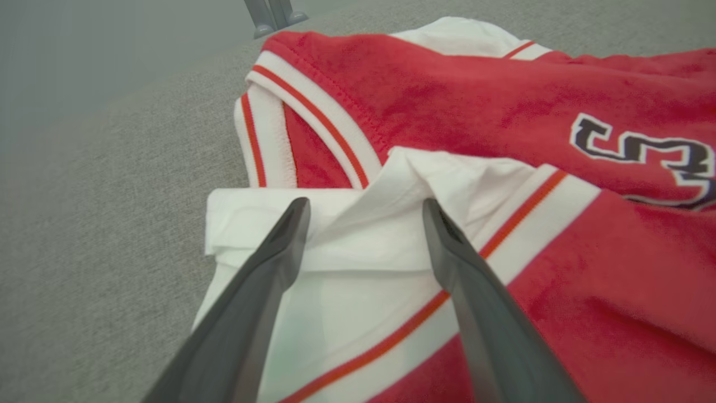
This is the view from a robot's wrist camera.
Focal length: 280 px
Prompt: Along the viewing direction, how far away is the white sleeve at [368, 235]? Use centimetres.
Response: 10.3

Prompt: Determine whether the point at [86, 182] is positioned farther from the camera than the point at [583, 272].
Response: Yes.

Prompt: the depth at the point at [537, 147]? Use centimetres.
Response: 9.6

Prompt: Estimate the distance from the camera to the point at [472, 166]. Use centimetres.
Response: 9.8

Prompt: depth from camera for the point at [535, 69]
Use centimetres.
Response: 10.6

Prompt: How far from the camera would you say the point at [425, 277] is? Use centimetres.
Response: 9.7

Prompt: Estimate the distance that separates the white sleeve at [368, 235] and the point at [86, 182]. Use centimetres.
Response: 17.3

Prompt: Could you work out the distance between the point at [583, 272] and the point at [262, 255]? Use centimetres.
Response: 9.5

